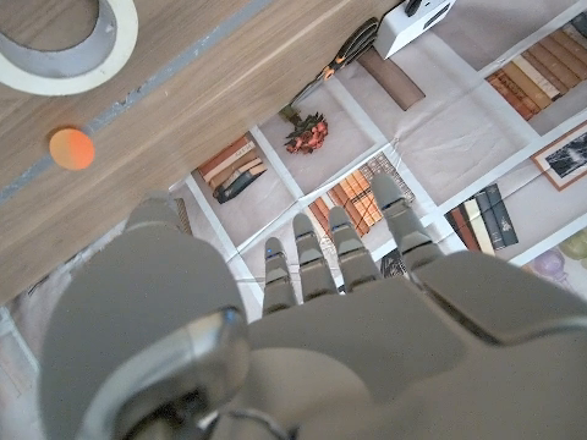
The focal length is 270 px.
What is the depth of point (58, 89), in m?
0.234
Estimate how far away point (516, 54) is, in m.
0.485
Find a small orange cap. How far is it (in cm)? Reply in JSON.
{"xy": [72, 148], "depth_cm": 31.7}
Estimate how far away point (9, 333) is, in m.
0.615
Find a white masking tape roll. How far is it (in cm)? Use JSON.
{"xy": [55, 72], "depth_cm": 22.9}
